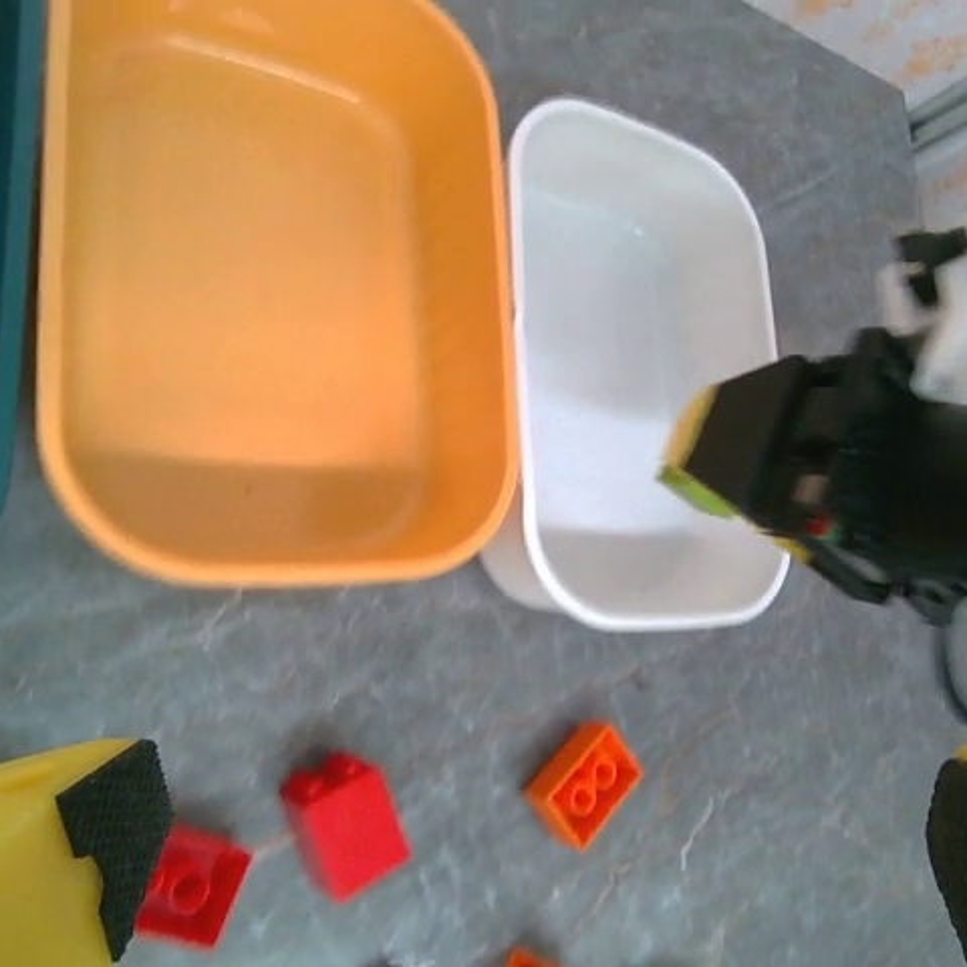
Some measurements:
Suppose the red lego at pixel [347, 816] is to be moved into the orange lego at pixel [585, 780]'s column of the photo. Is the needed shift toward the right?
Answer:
Yes
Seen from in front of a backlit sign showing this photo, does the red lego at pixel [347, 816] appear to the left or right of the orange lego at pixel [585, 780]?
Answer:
Left
